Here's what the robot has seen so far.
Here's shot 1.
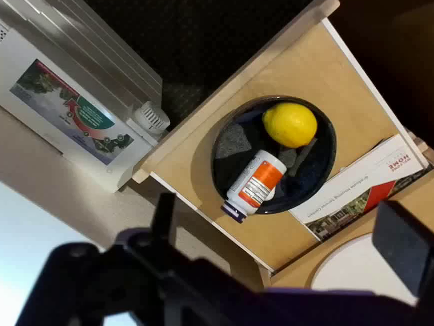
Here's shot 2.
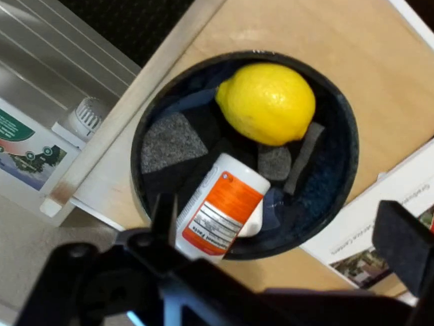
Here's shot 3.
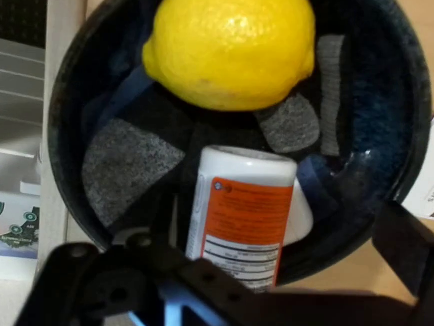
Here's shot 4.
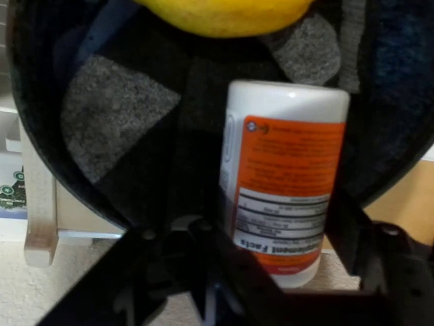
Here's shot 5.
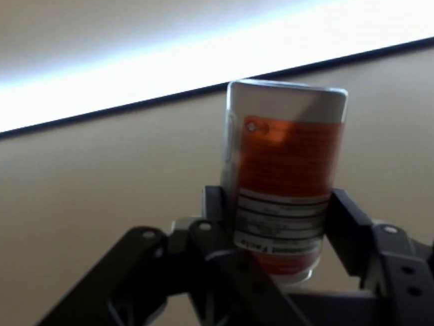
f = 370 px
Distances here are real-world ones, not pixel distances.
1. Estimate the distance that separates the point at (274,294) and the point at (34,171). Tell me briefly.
Just about 62.3 cm.
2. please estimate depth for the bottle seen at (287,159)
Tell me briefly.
Roughly 13.3 cm.
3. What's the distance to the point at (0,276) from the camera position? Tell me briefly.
Around 59.5 cm.
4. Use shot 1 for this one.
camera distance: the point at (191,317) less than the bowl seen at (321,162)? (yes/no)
yes
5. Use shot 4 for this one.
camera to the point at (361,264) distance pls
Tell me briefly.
The depth is 13.2 cm.
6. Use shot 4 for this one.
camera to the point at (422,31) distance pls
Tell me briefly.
15.9 cm, roughly.
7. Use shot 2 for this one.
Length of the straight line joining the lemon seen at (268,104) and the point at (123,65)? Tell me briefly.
It comes to 60.2 cm.
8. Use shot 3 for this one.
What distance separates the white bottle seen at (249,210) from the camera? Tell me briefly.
Approximately 18.9 cm.
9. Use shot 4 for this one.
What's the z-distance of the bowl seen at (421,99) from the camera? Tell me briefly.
About 16.8 cm from the camera.
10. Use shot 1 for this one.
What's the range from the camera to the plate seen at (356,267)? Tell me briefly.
The camera is 68.8 cm from the plate seen at (356,267).
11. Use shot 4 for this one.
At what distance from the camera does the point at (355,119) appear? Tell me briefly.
Its depth is about 19.7 cm.
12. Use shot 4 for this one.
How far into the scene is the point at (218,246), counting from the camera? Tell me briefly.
I'd say 10.8 cm.
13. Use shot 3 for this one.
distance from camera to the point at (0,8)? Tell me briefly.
Looks like 83.3 cm.
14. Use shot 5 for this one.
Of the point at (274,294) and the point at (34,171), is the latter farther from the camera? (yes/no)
yes
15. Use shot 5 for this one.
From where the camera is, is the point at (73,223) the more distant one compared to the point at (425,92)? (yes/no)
yes
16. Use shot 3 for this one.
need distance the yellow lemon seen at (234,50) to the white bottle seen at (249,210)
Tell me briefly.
Somewhere around 8.3 cm.
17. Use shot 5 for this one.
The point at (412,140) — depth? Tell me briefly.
48.5 cm or so.
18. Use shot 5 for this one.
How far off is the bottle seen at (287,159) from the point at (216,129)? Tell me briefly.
It's about 42.4 cm.
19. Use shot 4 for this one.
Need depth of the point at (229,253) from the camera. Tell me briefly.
Around 10.2 cm.
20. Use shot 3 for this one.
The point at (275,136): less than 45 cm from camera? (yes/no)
yes
